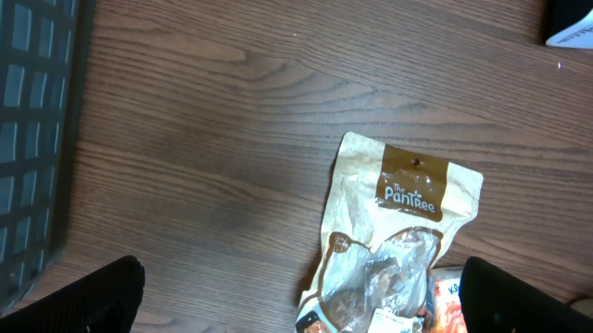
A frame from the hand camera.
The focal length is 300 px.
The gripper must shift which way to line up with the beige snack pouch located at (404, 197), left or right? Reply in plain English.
Relative to my fingers, the beige snack pouch located at (404, 197) is on my right.
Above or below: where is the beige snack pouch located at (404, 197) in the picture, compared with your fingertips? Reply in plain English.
In the picture, the beige snack pouch located at (404, 197) is above the fingertips.
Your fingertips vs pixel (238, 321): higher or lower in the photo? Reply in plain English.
The fingertips are higher in the photo.
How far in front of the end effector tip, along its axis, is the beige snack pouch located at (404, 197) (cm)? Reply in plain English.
Looking down the gripper's axis, the fingertips are behind the beige snack pouch located at (404, 197) by 17.7 centimeters.
